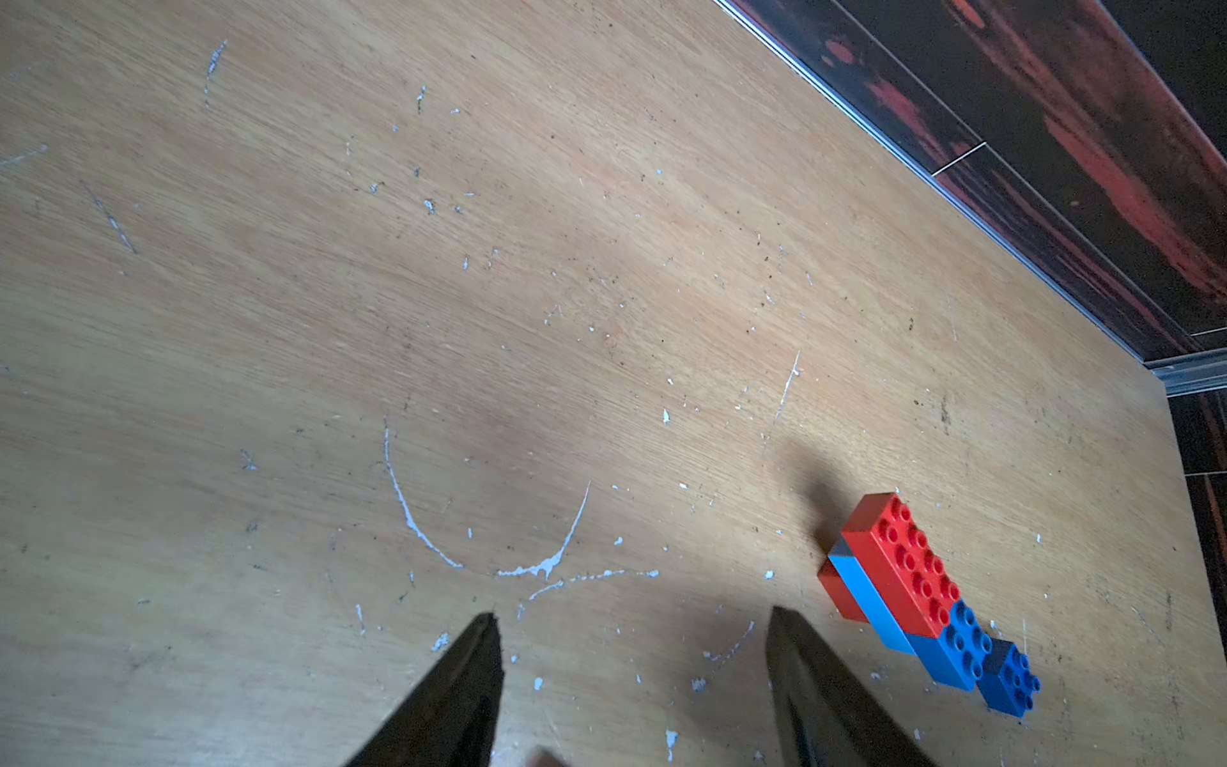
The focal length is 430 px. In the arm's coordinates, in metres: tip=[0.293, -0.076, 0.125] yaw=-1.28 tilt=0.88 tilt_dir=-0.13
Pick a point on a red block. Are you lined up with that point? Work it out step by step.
Red block: pixel (896, 557)
Spot straight below the gripper: (509, 582)
Offset right in the image: about 0.188 m
Offset up in the image: about 0.010 m
Image right, in the arm's axes = (cos(yaw), sin(yaw)) = (cos(-1.28), sin(-1.28)) = (0.287, -0.958)
Image up, in the arm's axes = (-sin(yaw), cos(yaw)) = (0.958, 0.287)
Move = offset right * image right + offset up * image up = 0.188 * (0.287, -0.958) + 0.010 * (0.958, 0.287) = (0.064, -0.177) m
Target = tip + move = (0.293, -0.076) + (0.064, -0.177) = (0.357, -0.253) m
Length of the move = sqrt(0.064^2 + (-0.177)^2) = 0.188 m
Lined up (within 0.02 m)? 0.188 >= 0.02, so no
